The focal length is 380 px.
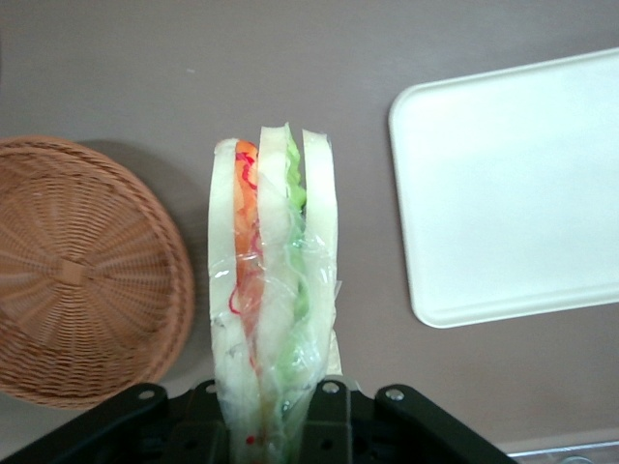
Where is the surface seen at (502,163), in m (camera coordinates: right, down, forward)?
(0.200, -0.077, 0.393)

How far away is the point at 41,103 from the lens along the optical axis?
0.393 meters

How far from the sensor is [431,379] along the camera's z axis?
0.454 m

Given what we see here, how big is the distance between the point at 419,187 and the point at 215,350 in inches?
13.05

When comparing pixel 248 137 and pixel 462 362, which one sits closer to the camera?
pixel 248 137

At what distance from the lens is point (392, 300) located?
433 millimetres

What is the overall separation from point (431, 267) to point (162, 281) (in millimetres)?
301

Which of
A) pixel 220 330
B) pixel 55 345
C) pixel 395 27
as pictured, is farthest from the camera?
pixel 55 345

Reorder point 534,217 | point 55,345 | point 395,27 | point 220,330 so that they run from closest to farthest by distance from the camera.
point 220,330 < point 395,27 < point 534,217 < point 55,345

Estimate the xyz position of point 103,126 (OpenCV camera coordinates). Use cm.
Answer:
(-22.2, -11.8, 39.6)

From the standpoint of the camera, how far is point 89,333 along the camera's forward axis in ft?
1.423

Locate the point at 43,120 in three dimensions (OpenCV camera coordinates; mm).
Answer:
(-286, -124, 396)

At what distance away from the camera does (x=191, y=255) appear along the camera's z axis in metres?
0.424

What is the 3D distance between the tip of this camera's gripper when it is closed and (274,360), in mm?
56

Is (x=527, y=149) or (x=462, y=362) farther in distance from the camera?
(x=462, y=362)

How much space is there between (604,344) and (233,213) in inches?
19.65

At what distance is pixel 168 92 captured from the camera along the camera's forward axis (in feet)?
1.270

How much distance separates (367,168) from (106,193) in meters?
0.277

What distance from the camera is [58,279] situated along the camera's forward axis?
16.44 inches

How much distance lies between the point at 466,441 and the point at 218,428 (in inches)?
2.41

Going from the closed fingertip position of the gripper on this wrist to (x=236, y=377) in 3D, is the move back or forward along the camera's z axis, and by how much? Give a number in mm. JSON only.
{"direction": "back", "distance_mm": 54}

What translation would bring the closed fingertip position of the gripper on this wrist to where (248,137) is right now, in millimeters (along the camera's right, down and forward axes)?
(-55, -157, 233)

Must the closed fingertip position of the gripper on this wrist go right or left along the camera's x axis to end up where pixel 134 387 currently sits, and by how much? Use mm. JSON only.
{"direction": "left", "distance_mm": 43}

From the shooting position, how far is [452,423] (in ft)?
0.321

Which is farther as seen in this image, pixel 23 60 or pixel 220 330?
pixel 23 60

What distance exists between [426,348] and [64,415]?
0.464m

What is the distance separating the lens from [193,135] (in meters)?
0.396
